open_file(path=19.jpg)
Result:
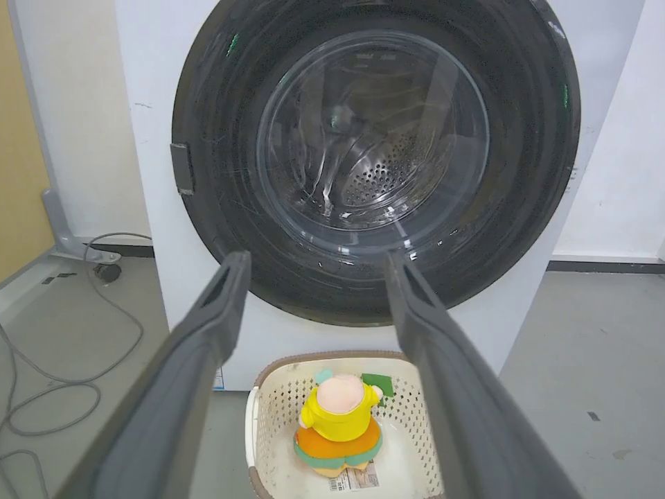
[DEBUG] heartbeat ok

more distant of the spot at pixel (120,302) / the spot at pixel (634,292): The spot at pixel (634,292).
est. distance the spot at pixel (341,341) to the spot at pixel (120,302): 67.0 centimeters.
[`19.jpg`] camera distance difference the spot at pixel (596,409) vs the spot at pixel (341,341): 10.5 centimeters.
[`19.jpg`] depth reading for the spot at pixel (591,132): 44.0 centimeters.
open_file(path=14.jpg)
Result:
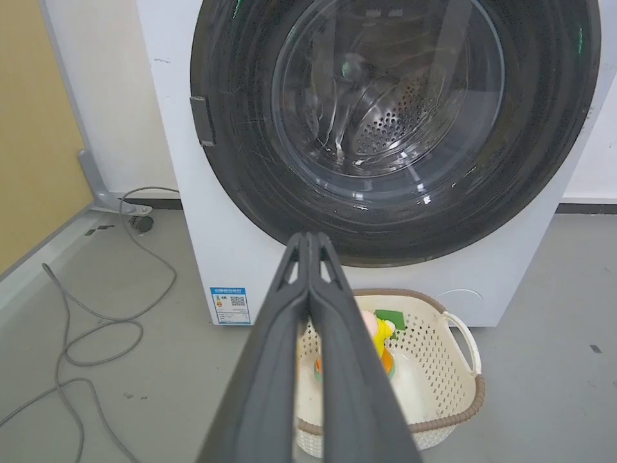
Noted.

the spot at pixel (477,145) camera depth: 44.9 centimeters.
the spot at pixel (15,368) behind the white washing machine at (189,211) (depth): 12.2 centimeters.
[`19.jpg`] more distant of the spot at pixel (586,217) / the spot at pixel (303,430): The spot at pixel (586,217).
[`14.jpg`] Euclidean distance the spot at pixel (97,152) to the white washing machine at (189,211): 76.0 centimeters.
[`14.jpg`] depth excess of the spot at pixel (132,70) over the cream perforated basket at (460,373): 40.5 centimeters.
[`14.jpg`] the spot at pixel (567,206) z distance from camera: 105.9 centimeters.
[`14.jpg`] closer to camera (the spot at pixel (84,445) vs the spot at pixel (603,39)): The spot at pixel (603,39).
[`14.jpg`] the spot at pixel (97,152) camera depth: 104.3 centimeters.
